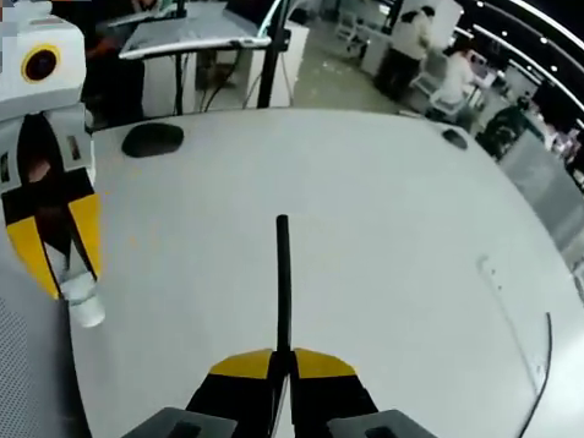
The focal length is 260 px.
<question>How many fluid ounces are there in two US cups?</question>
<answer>There are 16 US fluid ounces in two US cups.</answer>
<question>Order pixel (386, 207) and the spot located at (87, 305) by distance to the camera: which is closest?</question>
<answer>The spot located at (87, 305).</answer>
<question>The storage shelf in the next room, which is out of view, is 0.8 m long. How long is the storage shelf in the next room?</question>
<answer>0.8 m</answer>
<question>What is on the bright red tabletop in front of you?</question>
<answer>The tabletop is white, not red.</answer>
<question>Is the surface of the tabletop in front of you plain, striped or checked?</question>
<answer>Plain</answer>
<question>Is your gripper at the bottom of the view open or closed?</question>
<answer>Closed on a thin black stick</answer>
